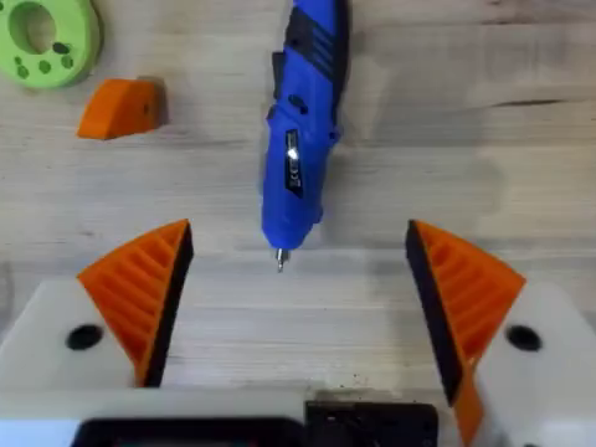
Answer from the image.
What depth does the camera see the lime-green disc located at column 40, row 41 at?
36.3 centimeters.
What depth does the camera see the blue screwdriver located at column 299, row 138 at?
33.1 centimeters.
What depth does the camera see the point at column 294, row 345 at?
42.8 centimeters.
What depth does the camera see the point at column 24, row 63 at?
35.0 centimeters.
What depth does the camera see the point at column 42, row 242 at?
41.5 centimeters.
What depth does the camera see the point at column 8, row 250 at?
41.9 centimeters.
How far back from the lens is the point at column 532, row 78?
34.8 centimeters.
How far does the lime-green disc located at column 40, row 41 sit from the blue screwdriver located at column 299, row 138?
22.7 centimeters.
